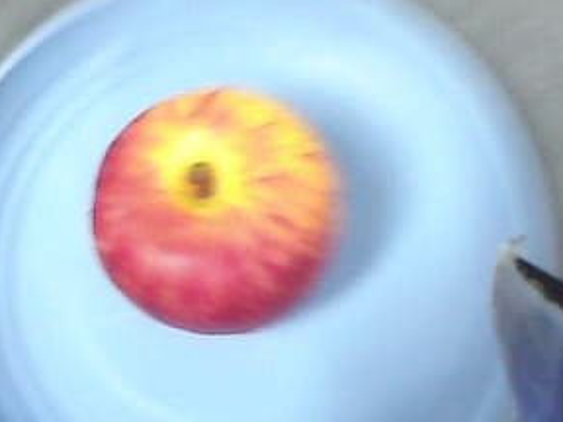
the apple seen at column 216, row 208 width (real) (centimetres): 7.0
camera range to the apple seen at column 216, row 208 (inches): 9.4
